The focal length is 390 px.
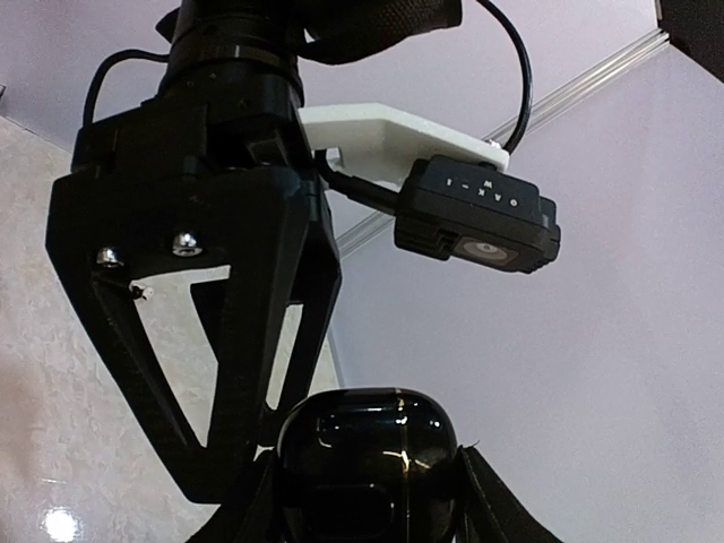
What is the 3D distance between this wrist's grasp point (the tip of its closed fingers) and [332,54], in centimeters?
13.9

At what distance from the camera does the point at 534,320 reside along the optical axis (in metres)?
0.56

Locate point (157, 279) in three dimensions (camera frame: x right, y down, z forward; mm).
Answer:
(-285, 14, 483)

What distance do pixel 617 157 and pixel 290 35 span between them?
2.131 ft

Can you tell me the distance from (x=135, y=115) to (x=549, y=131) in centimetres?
74.4

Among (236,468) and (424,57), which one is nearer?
(236,468)

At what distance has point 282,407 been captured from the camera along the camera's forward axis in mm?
147

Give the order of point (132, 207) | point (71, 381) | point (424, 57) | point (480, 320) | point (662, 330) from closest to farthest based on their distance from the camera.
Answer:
point (132, 207)
point (71, 381)
point (662, 330)
point (424, 57)
point (480, 320)

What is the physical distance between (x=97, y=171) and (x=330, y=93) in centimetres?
54.1

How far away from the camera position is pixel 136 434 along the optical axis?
341 mm

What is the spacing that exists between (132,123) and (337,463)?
9.3cm

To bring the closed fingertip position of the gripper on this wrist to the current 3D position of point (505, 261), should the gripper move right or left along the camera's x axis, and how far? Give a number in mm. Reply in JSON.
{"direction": "right", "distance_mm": 48}

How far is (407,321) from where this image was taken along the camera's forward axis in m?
0.70

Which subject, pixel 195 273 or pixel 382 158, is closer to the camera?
pixel 382 158

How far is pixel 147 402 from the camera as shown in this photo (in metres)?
0.08

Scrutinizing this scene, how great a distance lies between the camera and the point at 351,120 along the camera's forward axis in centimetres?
10.6

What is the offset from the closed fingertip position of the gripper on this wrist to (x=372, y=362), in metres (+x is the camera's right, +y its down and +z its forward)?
(0.016, 0.121, 0.621)

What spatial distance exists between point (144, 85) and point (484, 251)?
1.768ft

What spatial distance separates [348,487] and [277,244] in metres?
0.05

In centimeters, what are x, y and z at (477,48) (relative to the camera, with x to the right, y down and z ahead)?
(18.4, -35.8, 53.4)

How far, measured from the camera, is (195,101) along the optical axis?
3.21 inches

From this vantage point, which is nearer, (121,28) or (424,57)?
(121,28)

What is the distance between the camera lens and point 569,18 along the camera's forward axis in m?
0.50

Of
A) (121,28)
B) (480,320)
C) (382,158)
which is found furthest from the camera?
(480,320)

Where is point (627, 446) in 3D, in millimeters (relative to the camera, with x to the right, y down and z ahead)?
(367, 245, 411)

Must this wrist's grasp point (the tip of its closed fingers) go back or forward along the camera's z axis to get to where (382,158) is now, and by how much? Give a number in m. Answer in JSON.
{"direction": "forward", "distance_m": 0.030}

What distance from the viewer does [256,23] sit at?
0.11 m
